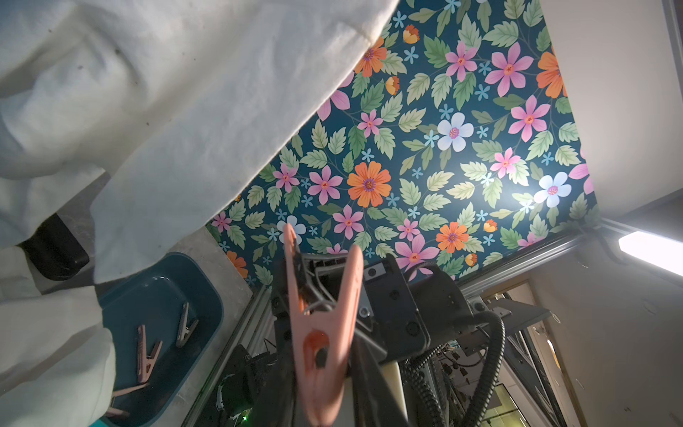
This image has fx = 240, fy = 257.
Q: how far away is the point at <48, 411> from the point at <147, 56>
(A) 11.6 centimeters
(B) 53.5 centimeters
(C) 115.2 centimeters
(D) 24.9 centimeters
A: (D) 24.9 centimeters
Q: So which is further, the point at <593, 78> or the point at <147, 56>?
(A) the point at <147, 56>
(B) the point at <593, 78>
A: (B) the point at <593, 78>
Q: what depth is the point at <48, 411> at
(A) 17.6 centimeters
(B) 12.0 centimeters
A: (A) 17.6 centimeters
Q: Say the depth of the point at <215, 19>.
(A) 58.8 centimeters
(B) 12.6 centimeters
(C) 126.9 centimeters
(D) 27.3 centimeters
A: (B) 12.6 centimeters
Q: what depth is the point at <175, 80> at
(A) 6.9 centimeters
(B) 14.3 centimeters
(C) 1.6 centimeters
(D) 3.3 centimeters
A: (B) 14.3 centimeters
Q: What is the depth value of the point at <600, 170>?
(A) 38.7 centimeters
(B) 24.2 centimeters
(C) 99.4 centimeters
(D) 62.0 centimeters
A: (D) 62.0 centimeters
